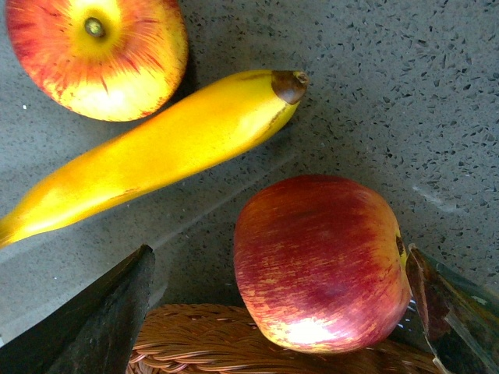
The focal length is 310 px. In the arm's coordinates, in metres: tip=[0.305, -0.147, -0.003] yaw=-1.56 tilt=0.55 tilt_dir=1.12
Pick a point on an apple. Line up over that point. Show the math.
Apple: pixel (320, 262)
Spot straight below the gripper: (283, 249)
Gap right in the picture ≈ 0.013 m
Gap up in the picture ≈ -0.002 m
Picture right, in the arm's axes = (cos(yaw), sin(yaw)) = (cos(-1.56), sin(-1.56)) = (0.011, -1.000)
Picture up, in the arm's axes = (-sin(yaw), cos(yaw)) = (1.000, 0.011)
Move = gap right × picture right + gap up × picture up = 0.013 × (0.011, -1.000) + (-0.002) × (1.000, 0.011) = (-0.002, -0.013) m
Target = tip + move = (0.305, -0.147) + (-0.002, -0.013) = (0.303, -0.160) m
Length of the move = √((-0.002)² + (-0.013)²) = 0.013 m
Lined up before the move (within 0.02 m)? 0.013 < 0.02, so yes
